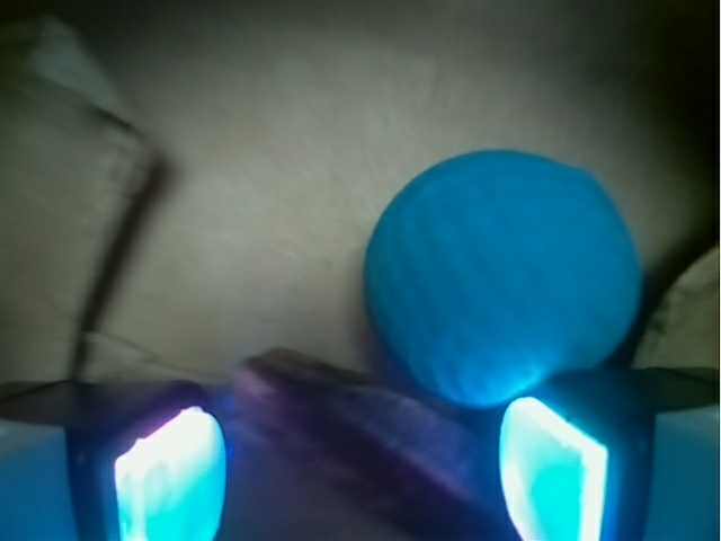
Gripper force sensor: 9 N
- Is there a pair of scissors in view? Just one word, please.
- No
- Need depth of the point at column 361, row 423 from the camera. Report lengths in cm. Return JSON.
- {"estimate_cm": 6.9}
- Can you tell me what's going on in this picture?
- A rounded blue object sits on a pale surface near two glowing gripper fingers, with a dark, blurry strip lying beside it.
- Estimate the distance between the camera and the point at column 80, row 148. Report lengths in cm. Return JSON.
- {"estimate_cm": 6.5}
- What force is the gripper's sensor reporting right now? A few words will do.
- 9 N
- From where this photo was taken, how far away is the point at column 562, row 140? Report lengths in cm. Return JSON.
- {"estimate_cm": 7.9}
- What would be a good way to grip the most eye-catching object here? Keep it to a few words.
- Gently, around its widest part
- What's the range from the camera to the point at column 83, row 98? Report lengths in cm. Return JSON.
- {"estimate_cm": 6.4}
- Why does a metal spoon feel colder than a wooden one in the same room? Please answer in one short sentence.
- Metal conducts heat away from your hand faster than wood does.
